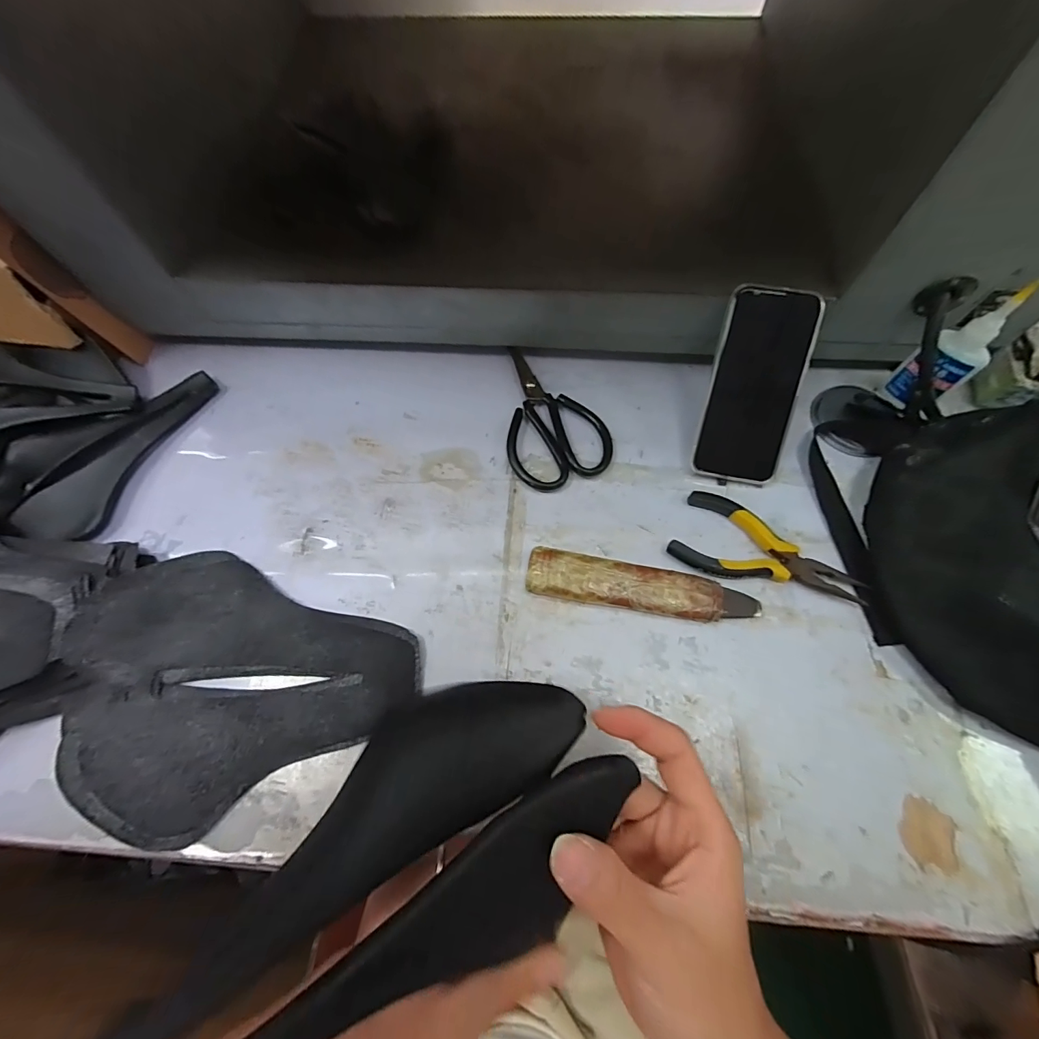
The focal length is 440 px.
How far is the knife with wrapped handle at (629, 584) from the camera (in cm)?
37.1
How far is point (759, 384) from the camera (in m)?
0.387
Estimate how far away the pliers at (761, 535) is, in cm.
37.5
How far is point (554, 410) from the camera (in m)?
0.435
